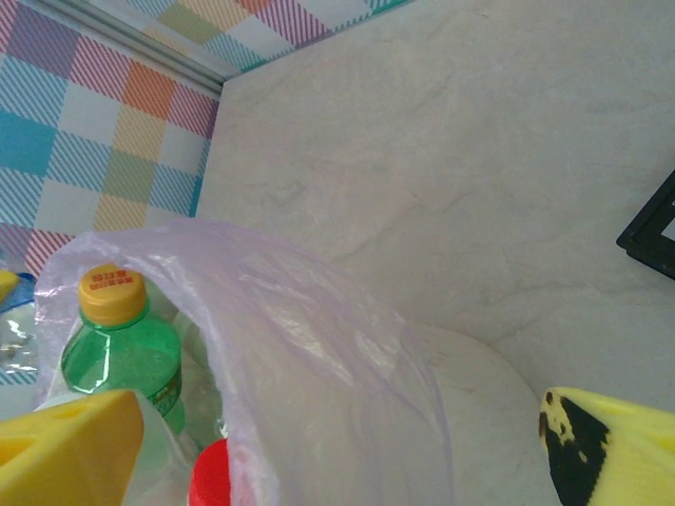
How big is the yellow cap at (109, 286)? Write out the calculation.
Real size ≈ 3.1 cm
Endpoints: (105, 265), (118, 325)
Size in pixels = √((118 - 105)² + (325 - 265)²) = 61 px
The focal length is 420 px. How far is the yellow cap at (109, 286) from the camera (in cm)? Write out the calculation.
Depth = focal length × real size / size in pixels = 420 × 3.1 / 61 = 21.3 cm
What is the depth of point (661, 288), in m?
0.297
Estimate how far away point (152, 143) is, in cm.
81.8
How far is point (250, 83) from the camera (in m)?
0.771
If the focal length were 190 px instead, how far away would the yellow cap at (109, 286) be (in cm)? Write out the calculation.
Depth = focal length × real size / size in pixels = 190 × 3.1 / 61 = 9.7 cm
